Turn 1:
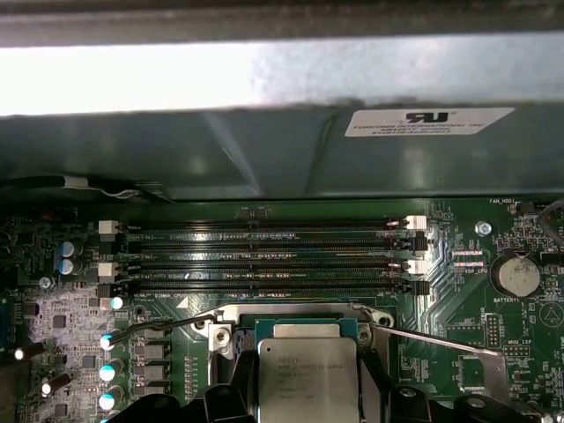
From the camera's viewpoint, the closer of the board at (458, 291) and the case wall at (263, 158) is the case wall.
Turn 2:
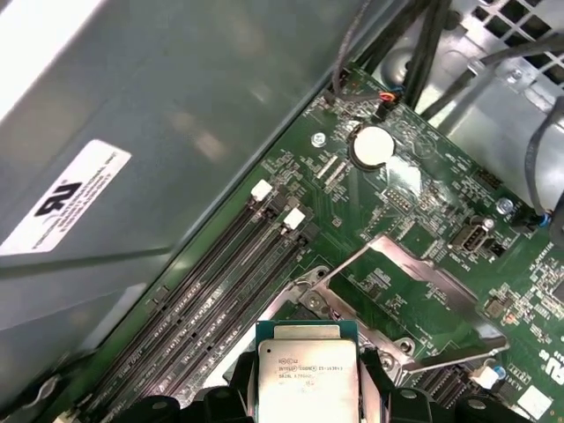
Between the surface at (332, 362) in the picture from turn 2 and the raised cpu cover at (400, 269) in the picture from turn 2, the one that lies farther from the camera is the raised cpu cover at (400, 269) in the picture from turn 2.
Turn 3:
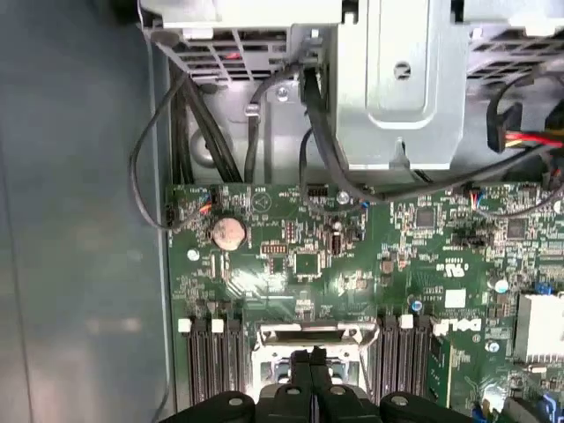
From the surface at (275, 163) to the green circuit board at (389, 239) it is 3.4 inches.
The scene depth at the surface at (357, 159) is 5.2 inches.
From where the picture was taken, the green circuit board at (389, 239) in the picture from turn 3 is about 8.6 inches away.
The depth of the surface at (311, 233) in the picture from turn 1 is 7.1 inches.
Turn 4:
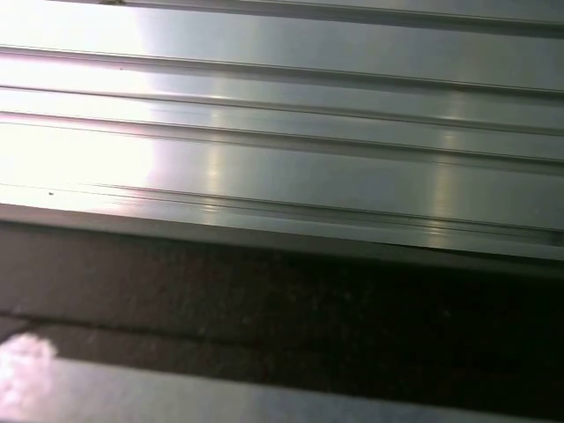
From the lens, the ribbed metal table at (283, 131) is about 7.9 inches away.
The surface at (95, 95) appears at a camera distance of 8.2 inches.
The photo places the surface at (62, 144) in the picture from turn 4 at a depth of 8.4 inches.
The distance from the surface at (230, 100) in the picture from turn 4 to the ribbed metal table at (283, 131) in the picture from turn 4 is 1.4 inches.
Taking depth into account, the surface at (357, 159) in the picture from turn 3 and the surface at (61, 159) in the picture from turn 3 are 4.2 inches apart.
